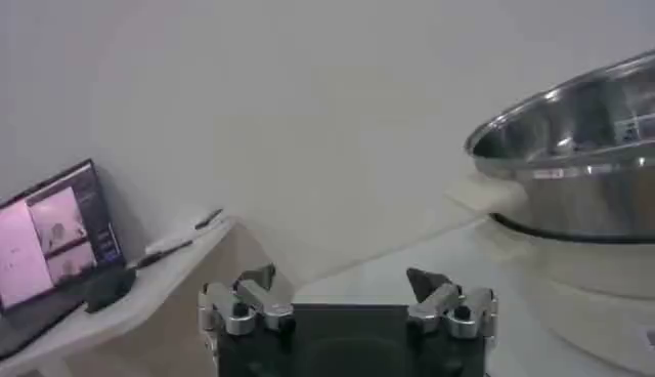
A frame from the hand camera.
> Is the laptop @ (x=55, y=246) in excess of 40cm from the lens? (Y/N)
Y
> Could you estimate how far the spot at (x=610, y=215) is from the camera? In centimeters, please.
Approximately 23.5cm.
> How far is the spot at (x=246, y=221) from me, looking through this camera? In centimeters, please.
74.3cm or so.
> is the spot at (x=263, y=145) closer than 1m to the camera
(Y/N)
Y
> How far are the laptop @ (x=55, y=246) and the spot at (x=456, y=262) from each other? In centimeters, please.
Straight line: 85.6cm.
